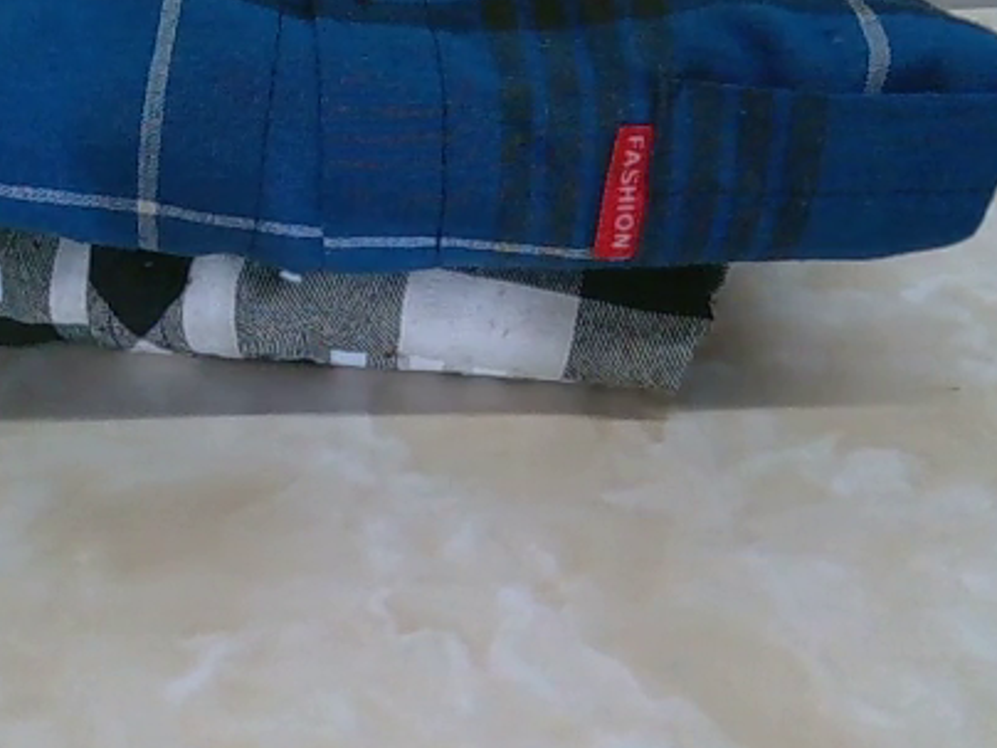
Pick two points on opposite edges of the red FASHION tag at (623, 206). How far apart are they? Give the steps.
Real size ≈ 2.5 cm
Endpoints: (613, 260), (639, 125)
Size in pixels = √((639 − 613)² + (260 − 125)²) = 137 px
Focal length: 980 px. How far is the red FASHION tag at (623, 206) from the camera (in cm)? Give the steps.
Distance = focal length × real size ÷ size in pixels = 980 × 2.5 ÷ 137 = 17.9 cm
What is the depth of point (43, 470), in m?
0.224
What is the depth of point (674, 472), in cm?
21.9
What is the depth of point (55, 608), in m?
0.198
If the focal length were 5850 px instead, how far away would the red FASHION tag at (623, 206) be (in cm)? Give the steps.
Distance = focal length × real size ÷ size in pixels = 5850 × 2.5 ÷ 137 = 106.8 cm
